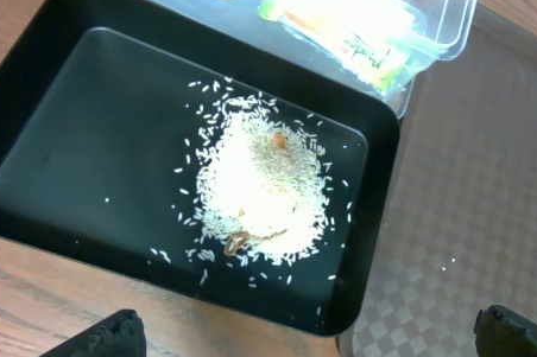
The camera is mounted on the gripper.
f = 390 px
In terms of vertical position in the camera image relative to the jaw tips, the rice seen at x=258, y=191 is further up.
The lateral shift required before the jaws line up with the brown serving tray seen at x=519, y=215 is 20.3 centimetres right.
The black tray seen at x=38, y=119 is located 27.6 centimetres from the end effector's fingertips.
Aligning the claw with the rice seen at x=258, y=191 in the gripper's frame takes 3.8 centimetres left and 5.8 centimetres down.
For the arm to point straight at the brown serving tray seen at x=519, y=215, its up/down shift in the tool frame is 11.0 centimetres down.
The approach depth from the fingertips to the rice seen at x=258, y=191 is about 19.5 centimetres.
